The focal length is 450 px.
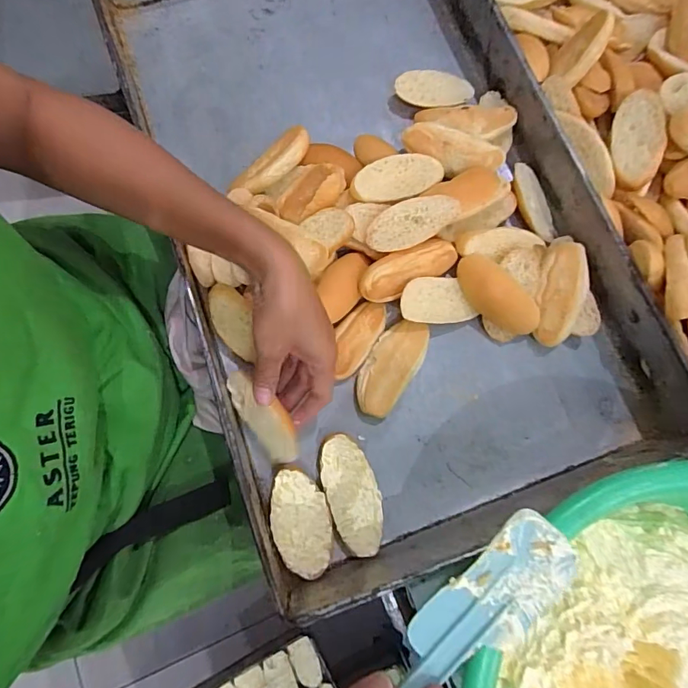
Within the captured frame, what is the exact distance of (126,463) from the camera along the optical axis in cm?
33.1

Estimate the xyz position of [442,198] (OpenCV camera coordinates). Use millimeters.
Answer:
(86, -129, 389)

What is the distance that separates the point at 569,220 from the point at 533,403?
17.6 centimetres

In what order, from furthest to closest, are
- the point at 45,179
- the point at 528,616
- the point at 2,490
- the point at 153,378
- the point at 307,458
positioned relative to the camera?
the point at 307,458 → the point at 153,378 → the point at 45,179 → the point at 528,616 → the point at 2,490

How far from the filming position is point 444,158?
0.43 meters

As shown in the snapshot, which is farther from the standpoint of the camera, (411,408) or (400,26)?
(400,26)

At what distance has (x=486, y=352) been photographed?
43.1cm

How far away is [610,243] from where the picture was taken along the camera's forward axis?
39.8 cm

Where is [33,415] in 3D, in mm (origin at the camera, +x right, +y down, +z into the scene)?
(-148, 33, 210)

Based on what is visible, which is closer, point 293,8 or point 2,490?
point 2,490

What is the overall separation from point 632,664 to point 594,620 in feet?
0.29

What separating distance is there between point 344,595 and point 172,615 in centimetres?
19.1

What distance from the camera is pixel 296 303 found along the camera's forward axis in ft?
1.00

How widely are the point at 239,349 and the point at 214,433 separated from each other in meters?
0.09

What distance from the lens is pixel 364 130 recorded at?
0.46 m

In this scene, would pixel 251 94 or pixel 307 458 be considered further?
pixel 251 94

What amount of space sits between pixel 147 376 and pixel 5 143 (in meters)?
0.18

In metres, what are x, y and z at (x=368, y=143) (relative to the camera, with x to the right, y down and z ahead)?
(0.025, -0.208, 0.446)

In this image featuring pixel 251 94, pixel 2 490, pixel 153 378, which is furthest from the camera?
pixel 251 94

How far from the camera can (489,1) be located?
418 millimetres

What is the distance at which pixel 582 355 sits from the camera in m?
0.44

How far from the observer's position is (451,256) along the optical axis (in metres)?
0.41

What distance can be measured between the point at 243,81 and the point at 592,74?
0.35m
